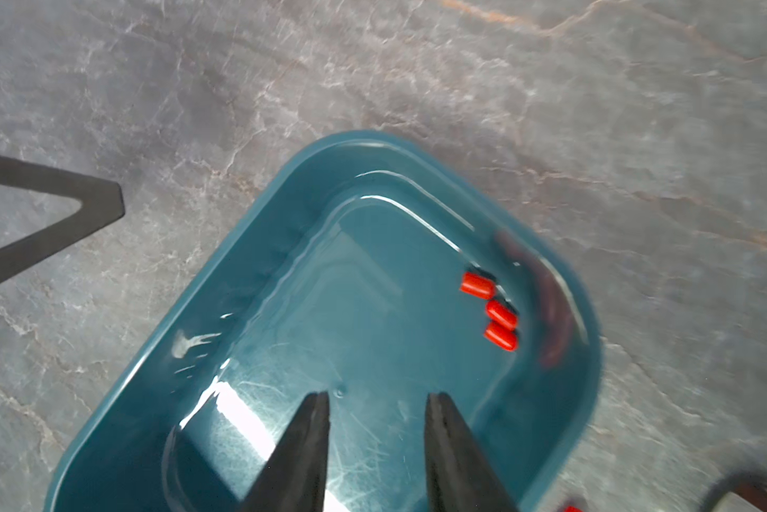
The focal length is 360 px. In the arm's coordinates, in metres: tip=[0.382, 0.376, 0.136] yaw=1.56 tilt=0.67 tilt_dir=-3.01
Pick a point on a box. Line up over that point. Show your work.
Box: pixel (242, 285)
Spot straight below the gripper: (396, 347)
Gap right in the image ≈ -0.083 m
Gap up in the image ≈ 0.033 m
Image right, in the arm's axes = (cos(yaw), sin(yaw)) = (cos(1.56), sin(1.56)) = (0.011, 1.000)
Image up, in the arm's axes = (-sin(yaw), cos(yaw)) = (-1.000, 0.011)
Move = gap right × image right + gap up × image up = -0.083 × (0.011, 1.000) + 0.033 × (-1.000, 0.011) = (-0.034, -0.083) m
New position = tip + move = (0.382, 0.376) + (-0.034, -0.083) = (0.348, 0.293) m
Length of the move = √((-0.034)² + (-0.083)²) = 0.090 m
Lined up already (within 0.02 m)? 0.090 ≥ 0.02, so no
